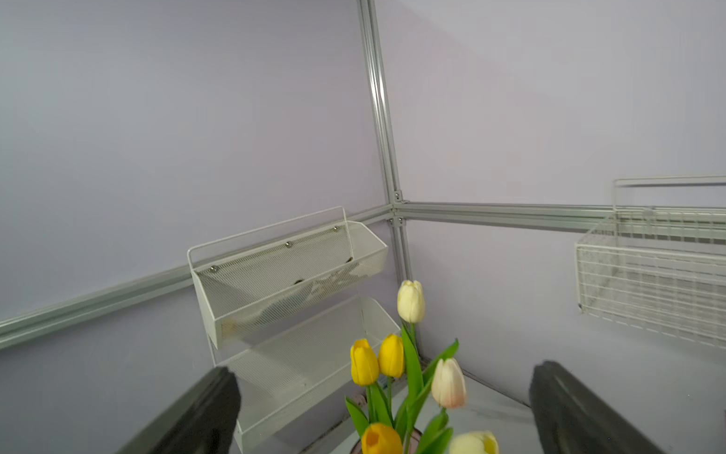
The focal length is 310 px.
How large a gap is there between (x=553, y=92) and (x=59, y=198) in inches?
29.68

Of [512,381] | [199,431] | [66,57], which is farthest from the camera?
[512,381]

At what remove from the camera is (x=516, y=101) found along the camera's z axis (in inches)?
20.55

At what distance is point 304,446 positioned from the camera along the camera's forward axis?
74.0cm

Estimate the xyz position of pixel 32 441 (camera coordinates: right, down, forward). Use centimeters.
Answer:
(-45.4, 27.3, 48.6)

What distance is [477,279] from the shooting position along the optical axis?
0.69m

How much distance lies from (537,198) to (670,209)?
0.18 meters

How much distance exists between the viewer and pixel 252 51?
1.981 feet

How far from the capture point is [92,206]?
493 millimetres

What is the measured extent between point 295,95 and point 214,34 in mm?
173

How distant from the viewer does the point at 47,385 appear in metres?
0.49

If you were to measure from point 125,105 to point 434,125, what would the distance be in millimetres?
559

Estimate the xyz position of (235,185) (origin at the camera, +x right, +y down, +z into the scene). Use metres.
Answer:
(-0.240, -0.076, 0.611)

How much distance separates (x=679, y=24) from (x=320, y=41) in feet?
2.01

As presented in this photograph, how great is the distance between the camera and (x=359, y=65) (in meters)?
0.76

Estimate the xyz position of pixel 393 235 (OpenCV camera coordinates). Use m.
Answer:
(0.086, 0.019, 0.853)

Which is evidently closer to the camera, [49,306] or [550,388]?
[550,388]

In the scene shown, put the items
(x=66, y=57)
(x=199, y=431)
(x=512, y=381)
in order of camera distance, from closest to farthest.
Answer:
(x=199, y=431) < (x=66, y=57) < (x=512, y=381)

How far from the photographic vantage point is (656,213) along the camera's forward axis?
0.39 m

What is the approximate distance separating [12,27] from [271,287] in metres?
0.51

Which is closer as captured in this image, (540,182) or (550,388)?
(550,388)

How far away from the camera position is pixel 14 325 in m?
0.45

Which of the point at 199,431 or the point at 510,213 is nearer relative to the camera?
the point at 199,431
